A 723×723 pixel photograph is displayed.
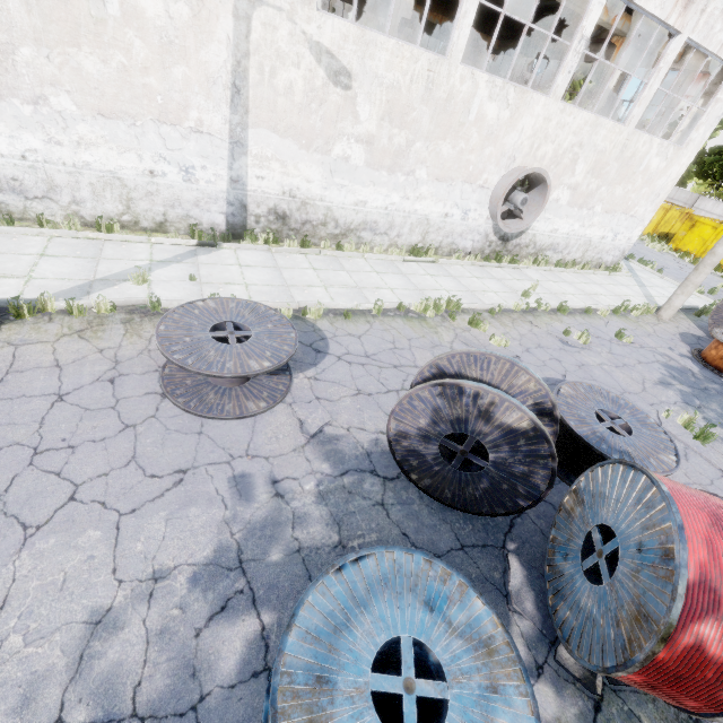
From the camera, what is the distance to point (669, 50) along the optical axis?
472 inches

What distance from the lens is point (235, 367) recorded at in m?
5.06

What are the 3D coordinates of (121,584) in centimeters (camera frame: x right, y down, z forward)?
(-236, 220, 356)

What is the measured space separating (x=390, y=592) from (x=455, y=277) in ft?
35.4

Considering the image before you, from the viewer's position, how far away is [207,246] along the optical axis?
9.70m

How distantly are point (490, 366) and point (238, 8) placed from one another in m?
9.07

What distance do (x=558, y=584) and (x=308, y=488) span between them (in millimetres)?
3242

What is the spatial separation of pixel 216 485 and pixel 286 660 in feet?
7.73

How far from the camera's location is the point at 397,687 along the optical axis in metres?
2.76

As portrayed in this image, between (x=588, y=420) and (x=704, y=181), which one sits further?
(x=704, y=181)

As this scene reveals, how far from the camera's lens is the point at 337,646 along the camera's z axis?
2.85 m

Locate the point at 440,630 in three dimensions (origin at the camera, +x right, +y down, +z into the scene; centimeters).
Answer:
(67, 231, 310)

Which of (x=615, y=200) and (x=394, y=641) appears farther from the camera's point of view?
(x=615, y=200)

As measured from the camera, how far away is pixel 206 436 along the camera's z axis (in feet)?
16.7

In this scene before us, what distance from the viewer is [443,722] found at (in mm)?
2676

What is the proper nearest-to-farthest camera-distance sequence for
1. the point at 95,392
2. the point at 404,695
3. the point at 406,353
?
the point at 404,695 → the point at 95,392 → the point at 406,353

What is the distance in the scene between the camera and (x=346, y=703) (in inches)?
103

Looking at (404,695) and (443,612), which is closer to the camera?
(404,695)

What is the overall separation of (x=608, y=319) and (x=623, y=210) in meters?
6.79

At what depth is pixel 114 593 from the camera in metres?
3.49

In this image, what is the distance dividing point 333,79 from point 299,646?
11.1 metres

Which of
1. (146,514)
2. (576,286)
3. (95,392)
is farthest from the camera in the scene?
(576,286)

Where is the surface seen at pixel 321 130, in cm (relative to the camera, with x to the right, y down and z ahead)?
(-106, -613, 959)
